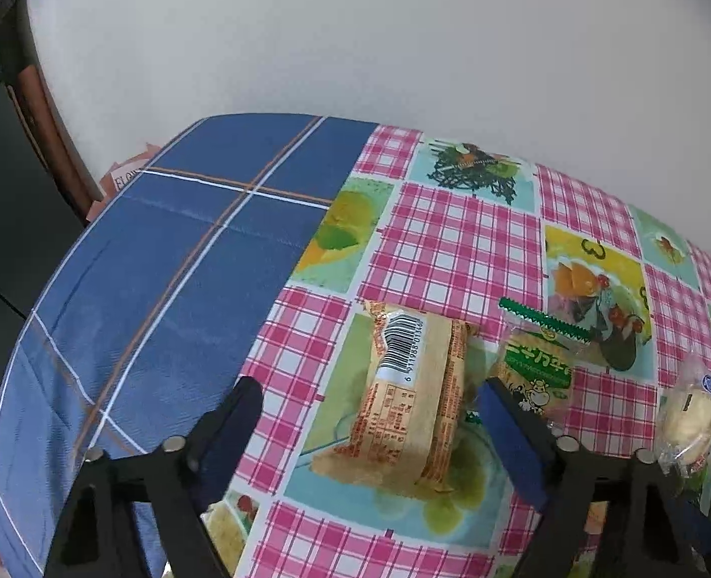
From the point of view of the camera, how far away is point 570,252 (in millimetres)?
205

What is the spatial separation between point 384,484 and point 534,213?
0.234 metres

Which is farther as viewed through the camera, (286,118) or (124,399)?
(286,118)

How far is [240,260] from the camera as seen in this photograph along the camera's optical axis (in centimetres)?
21.7

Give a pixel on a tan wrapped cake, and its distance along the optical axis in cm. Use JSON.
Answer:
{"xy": [410, 400], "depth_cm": 12.3}

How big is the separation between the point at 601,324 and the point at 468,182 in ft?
0.532

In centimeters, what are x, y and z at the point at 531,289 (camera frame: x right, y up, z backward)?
(12.1, 0.0, -18.9)

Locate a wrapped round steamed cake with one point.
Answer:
[689, 415]

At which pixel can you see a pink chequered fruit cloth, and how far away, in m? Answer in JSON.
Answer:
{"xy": [460, 243], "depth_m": 0.213}

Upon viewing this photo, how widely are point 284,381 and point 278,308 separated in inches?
1.89

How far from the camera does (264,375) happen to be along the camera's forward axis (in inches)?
6.65

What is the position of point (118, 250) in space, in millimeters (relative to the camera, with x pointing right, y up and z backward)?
(-229, 39, -232)

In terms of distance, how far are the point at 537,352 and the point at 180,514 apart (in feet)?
0.558

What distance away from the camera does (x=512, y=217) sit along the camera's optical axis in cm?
22.6

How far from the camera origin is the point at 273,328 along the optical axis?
185mm

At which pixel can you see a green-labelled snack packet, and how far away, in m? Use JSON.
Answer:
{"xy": [538, 370], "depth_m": 0.141}

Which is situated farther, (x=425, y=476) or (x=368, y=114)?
(x=368, y=114)

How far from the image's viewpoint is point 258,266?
0.213 metres

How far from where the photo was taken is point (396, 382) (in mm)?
127

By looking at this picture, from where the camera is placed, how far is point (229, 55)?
31.3 centimetres

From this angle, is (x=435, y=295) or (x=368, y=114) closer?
(x=435, y=295)
